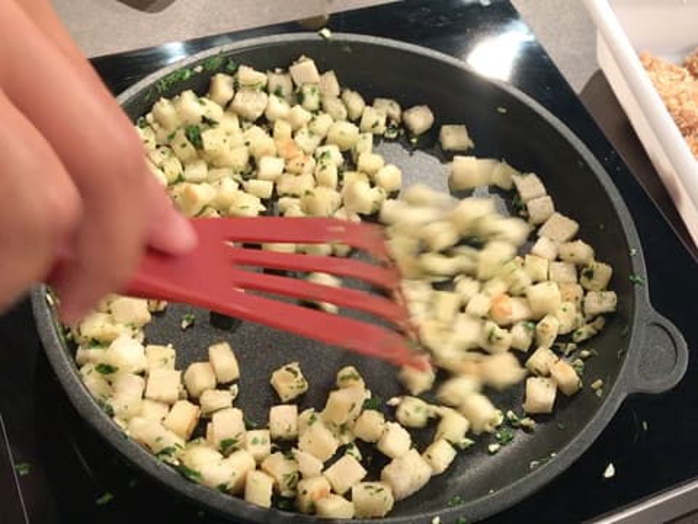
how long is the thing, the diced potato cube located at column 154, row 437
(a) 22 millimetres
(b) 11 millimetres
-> a
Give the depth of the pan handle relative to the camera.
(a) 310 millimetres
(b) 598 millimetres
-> b
